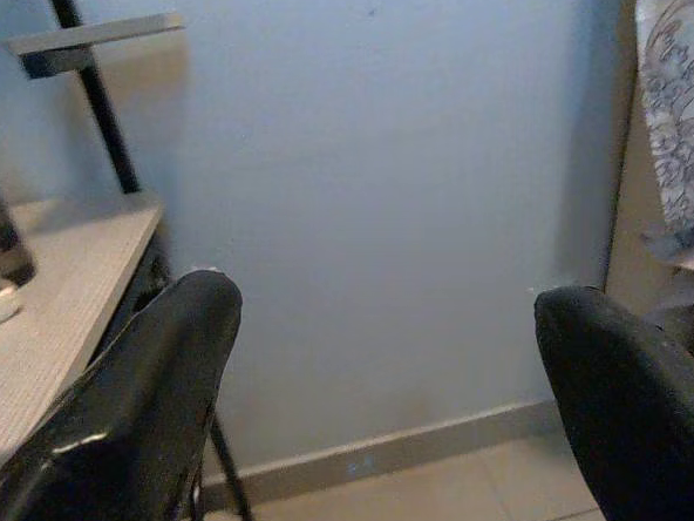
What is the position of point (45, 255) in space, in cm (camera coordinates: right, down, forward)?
(-28.7, -0.5, 45.4)

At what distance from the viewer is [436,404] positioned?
3.015ft

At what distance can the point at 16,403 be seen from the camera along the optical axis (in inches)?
11.03

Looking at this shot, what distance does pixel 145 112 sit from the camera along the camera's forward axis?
585 millimetres

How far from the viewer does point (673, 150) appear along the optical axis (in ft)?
1.900

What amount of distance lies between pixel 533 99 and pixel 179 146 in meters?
0.491

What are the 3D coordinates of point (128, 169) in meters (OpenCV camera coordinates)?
(-0.270, -0.112, 0.589)

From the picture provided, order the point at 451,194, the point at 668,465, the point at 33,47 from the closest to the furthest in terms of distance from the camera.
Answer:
the point at 668,465 < the point at 33,47 < the point at 451,194

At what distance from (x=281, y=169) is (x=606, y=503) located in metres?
0.622

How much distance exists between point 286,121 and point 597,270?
0.601 m

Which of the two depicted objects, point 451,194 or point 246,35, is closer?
point 246,35

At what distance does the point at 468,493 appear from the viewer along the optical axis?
36.12 inches

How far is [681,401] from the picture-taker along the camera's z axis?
61 mm

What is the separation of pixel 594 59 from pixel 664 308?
36.1cm

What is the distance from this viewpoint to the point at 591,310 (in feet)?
0.267

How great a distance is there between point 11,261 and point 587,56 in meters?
0.717

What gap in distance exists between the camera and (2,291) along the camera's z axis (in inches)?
14.48

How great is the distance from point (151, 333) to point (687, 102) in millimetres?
698

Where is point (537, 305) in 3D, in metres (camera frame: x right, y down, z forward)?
(0.038, 0.009, 0.096)

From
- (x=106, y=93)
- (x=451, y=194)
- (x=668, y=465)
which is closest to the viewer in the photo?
(x=668, y=465)

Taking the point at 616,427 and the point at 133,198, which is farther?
the point at 133,198

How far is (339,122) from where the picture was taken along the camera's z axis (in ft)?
2.112
